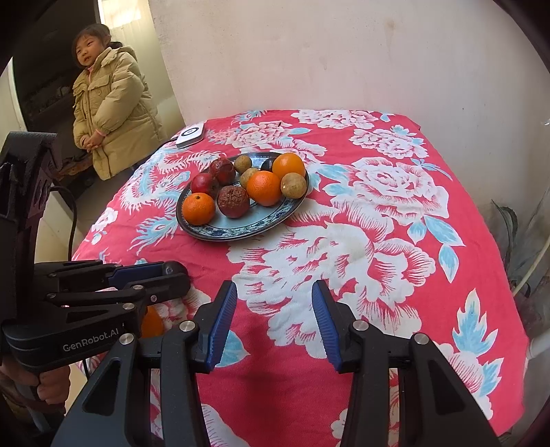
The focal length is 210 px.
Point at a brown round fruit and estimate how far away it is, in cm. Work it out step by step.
Location: (293, 183)
Edges: (280, 185), (306, 185)
Span in the image = 306 - 280 = 26 px
Actual span ≈ 2.3 cm
Distance from the camera = focal length * actual span / span in the image = 210 * 2.3 / 26 = 18.6 cm
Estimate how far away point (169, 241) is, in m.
0.206
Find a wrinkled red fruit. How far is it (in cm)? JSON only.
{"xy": [222, 168], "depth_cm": 23.0}
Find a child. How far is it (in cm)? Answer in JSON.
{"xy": [117, 123], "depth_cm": 54.7}
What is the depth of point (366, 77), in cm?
32.3
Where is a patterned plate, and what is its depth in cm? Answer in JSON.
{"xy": [222, 228], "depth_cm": 20.0}
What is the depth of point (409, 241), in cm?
15.9
